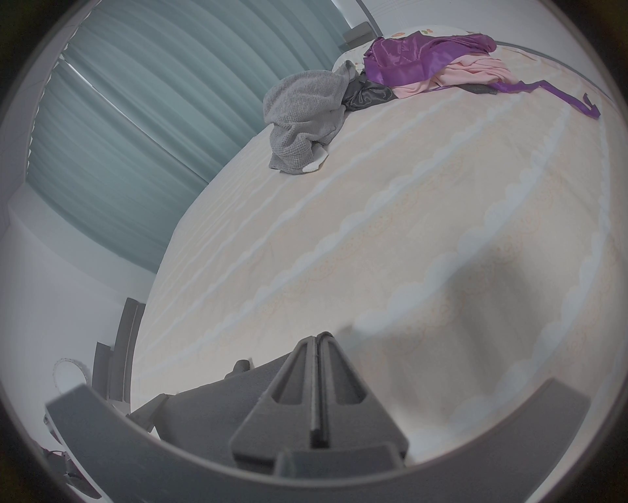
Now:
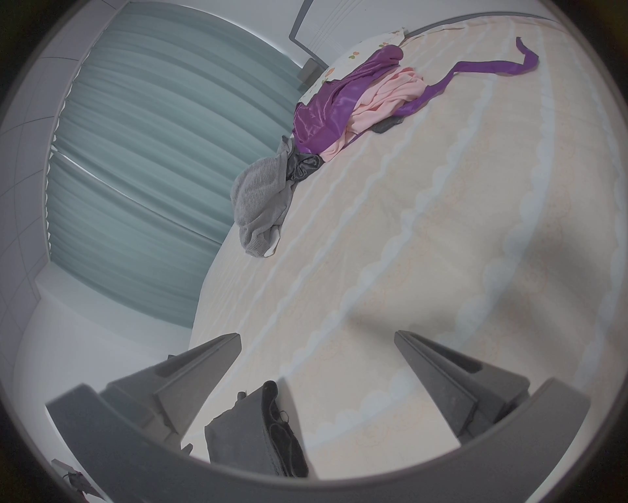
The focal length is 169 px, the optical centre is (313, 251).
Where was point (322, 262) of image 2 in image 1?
[435, 173]
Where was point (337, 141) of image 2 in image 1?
[420, 83]
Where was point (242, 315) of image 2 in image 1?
[249, 244]
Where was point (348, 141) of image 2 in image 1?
[431, 88]
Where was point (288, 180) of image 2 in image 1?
[343, 104]
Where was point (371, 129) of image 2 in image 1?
[462, 86]
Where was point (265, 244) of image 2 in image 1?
[309, 155]
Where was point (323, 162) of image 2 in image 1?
[395, 97]
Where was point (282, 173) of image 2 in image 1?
[339, 92]
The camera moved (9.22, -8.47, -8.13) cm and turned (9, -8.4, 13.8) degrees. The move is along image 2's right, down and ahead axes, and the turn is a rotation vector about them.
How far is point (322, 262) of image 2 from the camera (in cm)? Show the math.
Same point in image 1: (435, 173)
Lens distortion: too large to triangulate
Estimated depth ≈ 19.4 cm
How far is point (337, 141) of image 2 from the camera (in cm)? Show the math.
Same point in image 1: (420, 83)
Lens distortion: too large to triangulate
Estimated depth ≈ 27.6 cm
